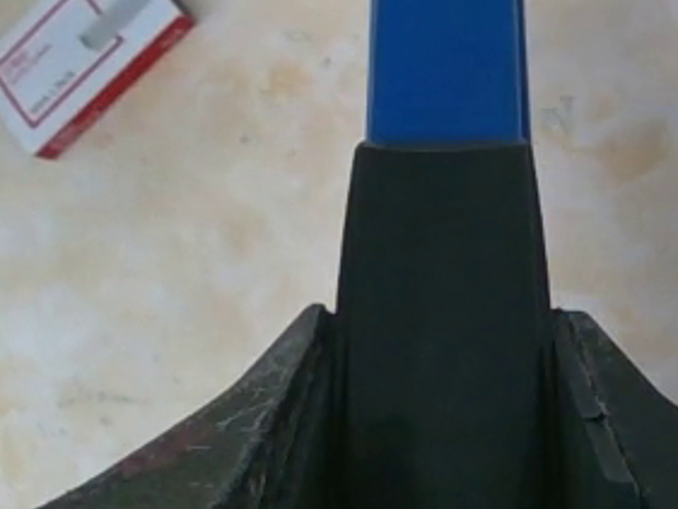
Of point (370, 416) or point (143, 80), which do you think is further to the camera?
point (143, 80)

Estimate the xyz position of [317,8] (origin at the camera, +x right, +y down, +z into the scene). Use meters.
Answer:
(-0.006, -0.078, 0.330)

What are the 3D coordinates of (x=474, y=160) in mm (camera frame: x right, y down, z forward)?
(19, -13, 145)

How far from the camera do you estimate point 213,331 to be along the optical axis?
340mm

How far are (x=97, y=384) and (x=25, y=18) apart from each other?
4.80 inches

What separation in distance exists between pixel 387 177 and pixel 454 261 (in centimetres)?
1.7

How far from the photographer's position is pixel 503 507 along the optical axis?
0.380 feet

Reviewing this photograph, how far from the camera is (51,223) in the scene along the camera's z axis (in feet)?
1.188

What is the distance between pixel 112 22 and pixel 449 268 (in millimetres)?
238

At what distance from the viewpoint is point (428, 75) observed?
0.158 meters

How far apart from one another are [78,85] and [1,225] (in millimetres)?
58

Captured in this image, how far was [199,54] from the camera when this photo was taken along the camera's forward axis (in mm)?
344

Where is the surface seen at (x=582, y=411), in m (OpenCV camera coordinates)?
(0.025, 0.016, 0.107)

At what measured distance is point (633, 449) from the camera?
9.1 cm

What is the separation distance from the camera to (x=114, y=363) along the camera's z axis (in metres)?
0.352

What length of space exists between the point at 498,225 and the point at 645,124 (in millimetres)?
173

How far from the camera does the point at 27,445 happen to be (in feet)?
1.189

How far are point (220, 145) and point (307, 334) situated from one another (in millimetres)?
216

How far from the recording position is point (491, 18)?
0.539 ft
